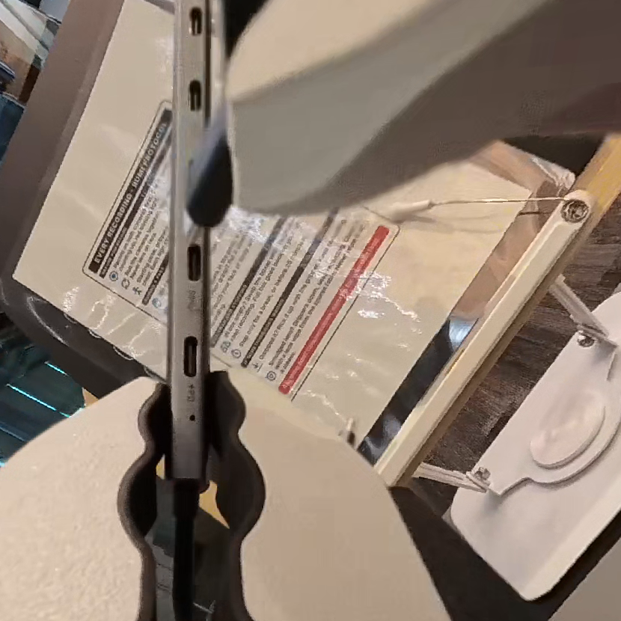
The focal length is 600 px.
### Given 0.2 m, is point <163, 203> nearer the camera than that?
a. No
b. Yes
a.

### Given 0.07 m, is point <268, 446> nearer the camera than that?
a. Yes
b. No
b.

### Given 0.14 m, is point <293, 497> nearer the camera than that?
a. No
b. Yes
b.

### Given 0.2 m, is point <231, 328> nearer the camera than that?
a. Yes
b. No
b.

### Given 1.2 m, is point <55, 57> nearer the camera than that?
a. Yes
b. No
a.

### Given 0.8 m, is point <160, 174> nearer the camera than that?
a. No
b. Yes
b.

